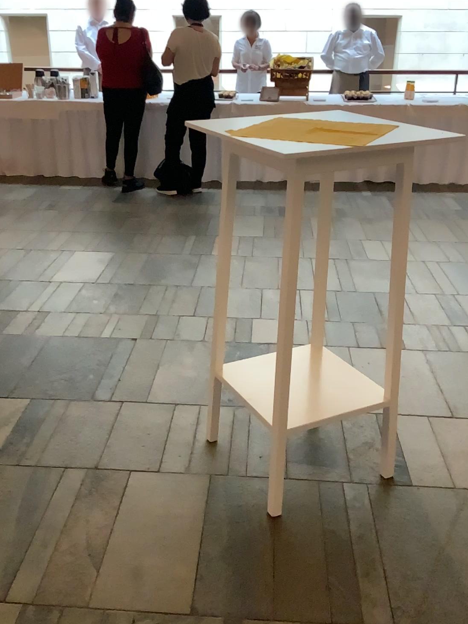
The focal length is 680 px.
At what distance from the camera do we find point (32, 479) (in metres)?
2.36

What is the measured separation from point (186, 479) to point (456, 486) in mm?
928

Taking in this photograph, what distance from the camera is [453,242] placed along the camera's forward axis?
16.0ft

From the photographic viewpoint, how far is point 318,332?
8.07 ft

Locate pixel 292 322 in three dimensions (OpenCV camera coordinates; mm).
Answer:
(185, 34, 2165)

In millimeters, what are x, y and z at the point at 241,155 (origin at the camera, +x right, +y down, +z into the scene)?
(21, -449, 1955)

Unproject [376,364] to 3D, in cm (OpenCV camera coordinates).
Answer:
(69, 25, 335)

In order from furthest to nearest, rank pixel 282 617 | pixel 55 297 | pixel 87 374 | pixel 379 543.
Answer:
pixel 55 297, pixel 87 374, pixel 379 543, pixel 282 617

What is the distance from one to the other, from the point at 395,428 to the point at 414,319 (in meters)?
1.13

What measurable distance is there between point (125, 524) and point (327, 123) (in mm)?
1401

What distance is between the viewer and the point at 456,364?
3.17m

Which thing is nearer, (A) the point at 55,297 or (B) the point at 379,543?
(B) the point at 379,543

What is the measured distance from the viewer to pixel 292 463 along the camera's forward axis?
248 cm

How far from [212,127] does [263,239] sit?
269 centimetres

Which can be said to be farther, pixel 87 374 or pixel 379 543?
pixel 87 374

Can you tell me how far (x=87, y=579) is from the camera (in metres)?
1.95

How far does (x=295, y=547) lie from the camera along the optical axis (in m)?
2.09

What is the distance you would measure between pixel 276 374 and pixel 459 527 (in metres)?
0.78

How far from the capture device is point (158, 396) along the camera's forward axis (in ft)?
9.45

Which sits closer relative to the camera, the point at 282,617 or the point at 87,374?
the point at 282,617

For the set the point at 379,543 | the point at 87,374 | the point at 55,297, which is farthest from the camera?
the point at 55,297

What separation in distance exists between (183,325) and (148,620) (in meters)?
1.89

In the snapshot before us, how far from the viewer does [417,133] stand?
2.03 m
